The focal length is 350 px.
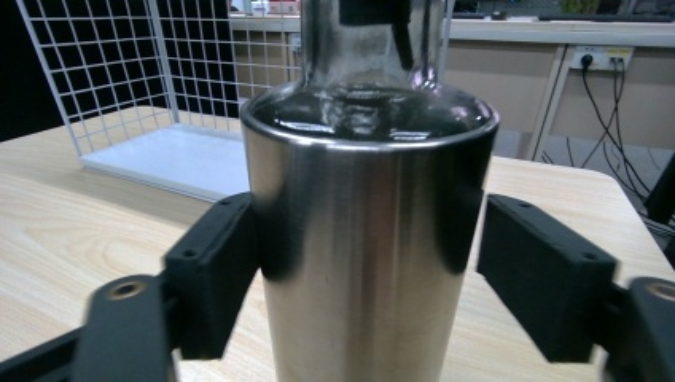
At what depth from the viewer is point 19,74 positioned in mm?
1114

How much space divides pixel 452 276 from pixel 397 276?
17mm

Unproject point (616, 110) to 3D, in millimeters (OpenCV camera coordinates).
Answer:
(1044, -300, 1281)

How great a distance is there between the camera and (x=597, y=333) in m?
0.068

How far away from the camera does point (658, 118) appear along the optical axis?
1250mm

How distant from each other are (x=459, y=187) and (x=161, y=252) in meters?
0.278

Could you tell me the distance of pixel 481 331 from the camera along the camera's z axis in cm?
21.3

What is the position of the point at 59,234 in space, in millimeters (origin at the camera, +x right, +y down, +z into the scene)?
(-247, 39, 305)

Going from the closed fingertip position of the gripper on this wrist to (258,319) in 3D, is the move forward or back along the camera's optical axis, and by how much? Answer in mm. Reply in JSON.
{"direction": "forward", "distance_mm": 111}

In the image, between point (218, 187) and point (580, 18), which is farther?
point (580, 18)

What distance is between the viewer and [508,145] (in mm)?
1507

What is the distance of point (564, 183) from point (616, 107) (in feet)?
3.990

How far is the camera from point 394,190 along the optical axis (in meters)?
0.063

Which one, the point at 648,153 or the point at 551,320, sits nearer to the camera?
the point at 551,320

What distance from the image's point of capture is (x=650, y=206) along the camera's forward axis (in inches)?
41.29

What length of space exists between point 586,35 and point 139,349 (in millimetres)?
1575

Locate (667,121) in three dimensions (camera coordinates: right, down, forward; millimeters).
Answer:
(1196, -250, 1245)

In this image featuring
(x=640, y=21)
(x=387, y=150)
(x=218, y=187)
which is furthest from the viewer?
(x=640, y=21)

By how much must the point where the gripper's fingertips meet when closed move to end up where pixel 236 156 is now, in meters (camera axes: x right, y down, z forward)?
(-0.134, -0.049, 0.319)

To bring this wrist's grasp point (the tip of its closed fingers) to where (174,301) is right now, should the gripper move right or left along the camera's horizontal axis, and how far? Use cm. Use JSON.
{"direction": "left", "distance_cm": 3.9}

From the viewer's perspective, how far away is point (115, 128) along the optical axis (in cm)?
56.3

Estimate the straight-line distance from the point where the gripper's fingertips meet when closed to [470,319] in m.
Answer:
0.154

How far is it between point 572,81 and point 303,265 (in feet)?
5.188

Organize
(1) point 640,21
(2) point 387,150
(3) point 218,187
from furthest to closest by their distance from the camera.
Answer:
(1) point 640,21, (3) point 218,187, (2) point 387,150

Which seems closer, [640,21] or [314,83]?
[314,83]

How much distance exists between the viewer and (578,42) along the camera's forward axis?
1226 millimetres

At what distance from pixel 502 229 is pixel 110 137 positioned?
1.935 ft
